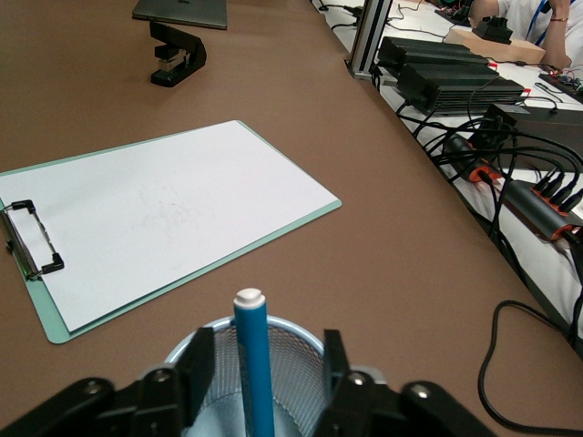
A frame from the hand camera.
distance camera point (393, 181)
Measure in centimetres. 48.1
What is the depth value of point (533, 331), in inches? 13.0
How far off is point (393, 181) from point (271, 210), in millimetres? 190
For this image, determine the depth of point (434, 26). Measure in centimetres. 135.4
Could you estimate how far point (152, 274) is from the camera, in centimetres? 30.1
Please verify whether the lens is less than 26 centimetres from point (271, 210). No.
